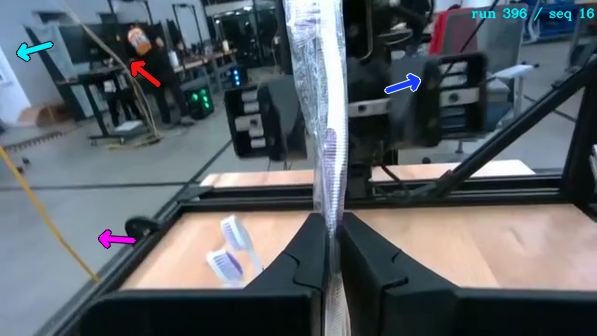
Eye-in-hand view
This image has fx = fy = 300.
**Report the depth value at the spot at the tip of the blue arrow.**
20 cm

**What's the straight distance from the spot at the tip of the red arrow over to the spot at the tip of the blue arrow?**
464 cm

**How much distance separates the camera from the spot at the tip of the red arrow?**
399 cm

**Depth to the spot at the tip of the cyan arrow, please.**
455 cm

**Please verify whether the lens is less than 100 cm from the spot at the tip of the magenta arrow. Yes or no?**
no

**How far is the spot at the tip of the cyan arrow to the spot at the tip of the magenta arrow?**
443 cm

